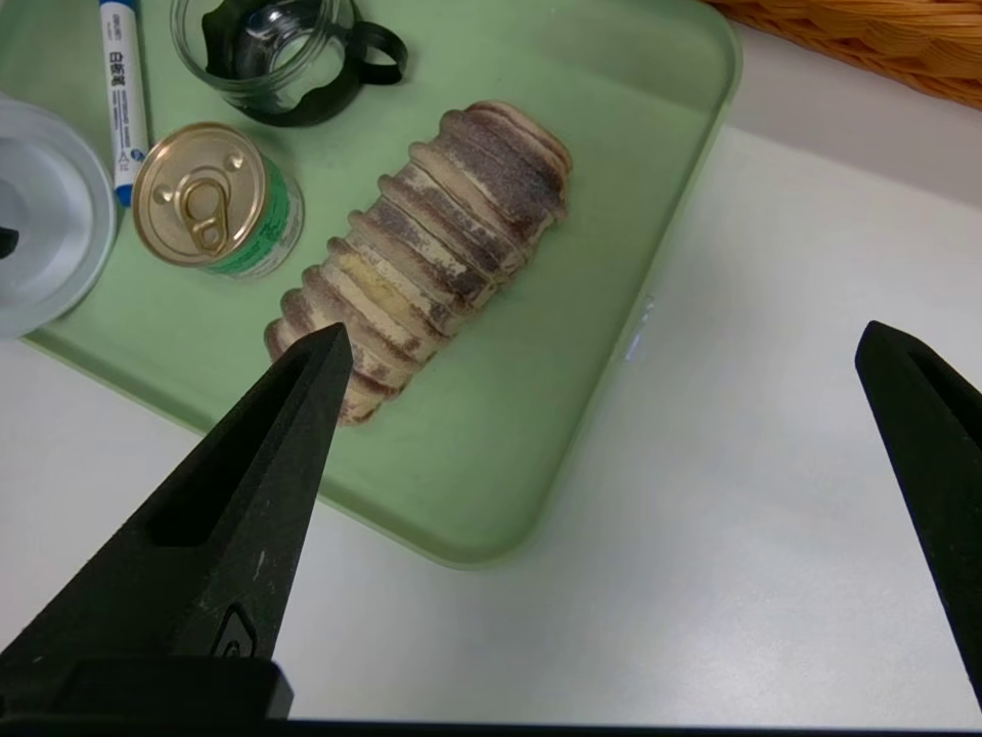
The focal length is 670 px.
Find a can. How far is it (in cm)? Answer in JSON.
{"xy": [218, 201], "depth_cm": 29.1}
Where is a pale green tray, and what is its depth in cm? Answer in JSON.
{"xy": [618, 68], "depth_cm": 30.4}
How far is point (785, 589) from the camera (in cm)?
26.6
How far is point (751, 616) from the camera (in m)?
0.267
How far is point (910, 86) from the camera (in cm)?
28.2
